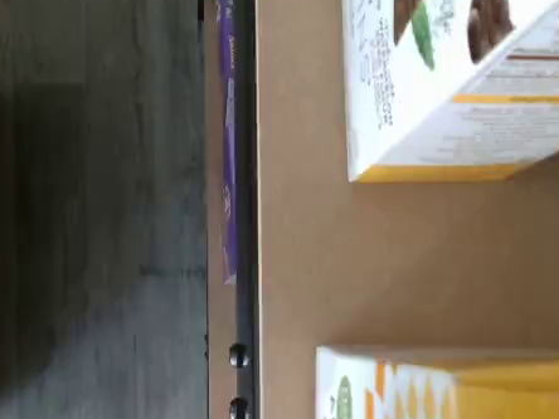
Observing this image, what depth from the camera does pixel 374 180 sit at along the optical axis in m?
0.245

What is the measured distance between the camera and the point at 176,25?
1.011 meters

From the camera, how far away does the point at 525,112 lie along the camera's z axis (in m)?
0.167

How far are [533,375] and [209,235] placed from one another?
808 mm

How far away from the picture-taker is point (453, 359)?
146 mm

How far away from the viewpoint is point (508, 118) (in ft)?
0.568

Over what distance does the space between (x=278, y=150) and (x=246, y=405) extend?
0.324 ft

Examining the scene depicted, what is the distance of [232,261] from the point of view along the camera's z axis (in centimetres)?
73.3

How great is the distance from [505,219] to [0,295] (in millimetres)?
800

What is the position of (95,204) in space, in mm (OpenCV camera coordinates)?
(-231, -6, 961)

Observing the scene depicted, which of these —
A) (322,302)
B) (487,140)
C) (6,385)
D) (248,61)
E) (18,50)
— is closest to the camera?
(487,140)

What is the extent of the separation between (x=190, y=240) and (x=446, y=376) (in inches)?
34.12

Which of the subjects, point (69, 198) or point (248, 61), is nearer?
point (248, 61)

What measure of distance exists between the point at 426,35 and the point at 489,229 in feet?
0.352

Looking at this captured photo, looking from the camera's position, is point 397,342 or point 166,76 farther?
point 166,76

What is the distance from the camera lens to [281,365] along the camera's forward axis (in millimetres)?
238

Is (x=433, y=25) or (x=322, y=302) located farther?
(x=322, y=302)

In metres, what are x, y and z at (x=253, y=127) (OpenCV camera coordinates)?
(-0.009, -0.028, 0.261)

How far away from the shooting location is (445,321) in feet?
0.806

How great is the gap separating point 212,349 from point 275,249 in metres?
0.678

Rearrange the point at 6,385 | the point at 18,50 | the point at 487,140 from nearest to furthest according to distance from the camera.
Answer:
the point at 487,140 < the point at 6,385 < the point at 18,50

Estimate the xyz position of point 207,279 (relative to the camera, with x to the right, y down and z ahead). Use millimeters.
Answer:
(-88, 85, 918)

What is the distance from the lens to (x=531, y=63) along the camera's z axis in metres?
0.135
